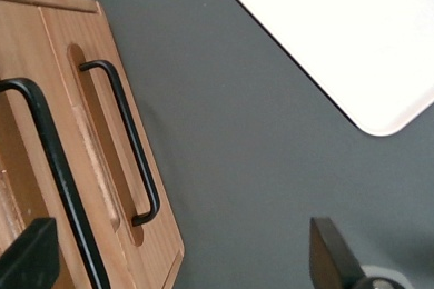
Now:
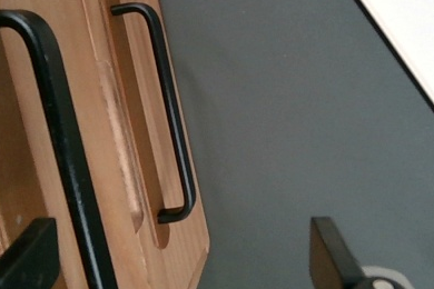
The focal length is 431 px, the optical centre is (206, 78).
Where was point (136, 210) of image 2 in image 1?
[114, 217]
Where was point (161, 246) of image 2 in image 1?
[137, 243]
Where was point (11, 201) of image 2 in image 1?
[23, 200]
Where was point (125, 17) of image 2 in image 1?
[90, 71]
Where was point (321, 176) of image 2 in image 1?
[265, 178]
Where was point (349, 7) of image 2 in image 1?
[266, 41]
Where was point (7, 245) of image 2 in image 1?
[23, 227]
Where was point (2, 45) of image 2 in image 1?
[8, 101]
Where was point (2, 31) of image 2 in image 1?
[7, 92]
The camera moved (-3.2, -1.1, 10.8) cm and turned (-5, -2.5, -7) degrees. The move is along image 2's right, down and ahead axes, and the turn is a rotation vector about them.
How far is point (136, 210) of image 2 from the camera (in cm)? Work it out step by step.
Match in image 1: (114, 217)
Lens distortion: small
Corrected for the turn = (114, 217) rotated by (5, 2.5, 7) degrees = (122, 165)
Shift in y = 165 − 210 = -45 px
Pixels from centre = 165 − 78 = 87 px
Depth = (focal length × move down − pixels from centre × move ahead) / shift = (431 × (-1.1) − 87 × 10.8) / (-45) = (-474.1 − 939.6) / (-45) = -1413.7 / (-45) = 31.4 cm
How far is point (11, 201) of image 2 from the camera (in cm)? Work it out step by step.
Match in image 1: (23, 200)
Lens distortion: small
Corrected for the turn = (23, 200) rotated by (5, 2.5, 7) degrees = (37, 138)
Shift in y = 138 − 201 = -63 px
Pixels from centre = 138 − 78 = 60 px
Depth = (focal length × move down − pixels from centre × move ahead) / shift = (431 × (-1.1) − 60 × 10.8) / (-63) = (-474.1 − 648) / (-63) = -1122.1 / (-63) = 17.8 cm
